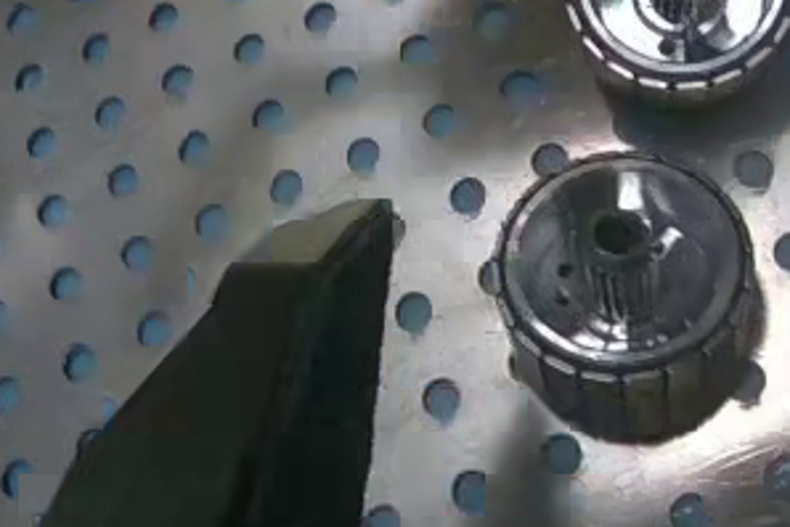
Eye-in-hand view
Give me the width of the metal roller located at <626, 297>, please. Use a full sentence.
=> The real-world width of the metal roller located at <626, 297> is close to 36 mm.
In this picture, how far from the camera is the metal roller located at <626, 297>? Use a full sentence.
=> The depth at the metal roller located at <626, 297> is 149 mm.
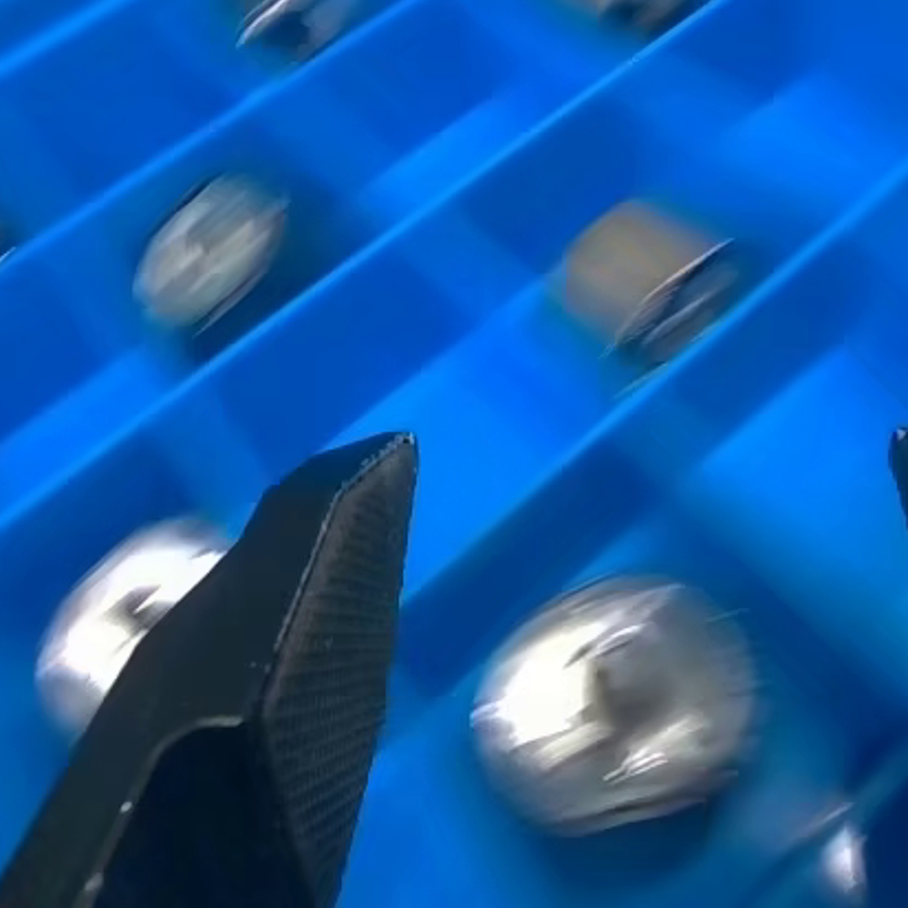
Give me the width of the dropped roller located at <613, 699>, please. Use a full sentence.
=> The real-world width of the dropped roller located at <613, 699> is close to 40 mm.
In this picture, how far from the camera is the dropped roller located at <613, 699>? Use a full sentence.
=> The depth at the dropped roller located at <613, 699> is 115 mm.
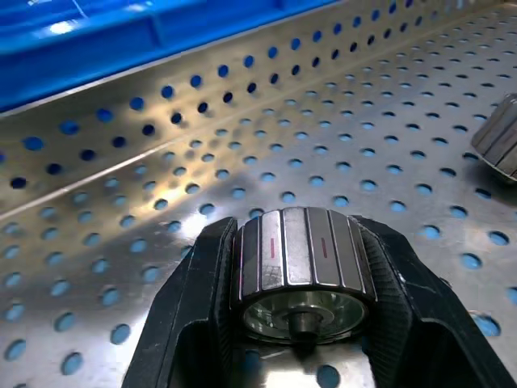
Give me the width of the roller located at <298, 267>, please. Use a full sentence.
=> The real-world width of the roller located at <298, 267> is close to 33 mm.
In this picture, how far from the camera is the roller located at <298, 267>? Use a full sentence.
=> The depth at the roller located at <298, 267> is 70 mm.
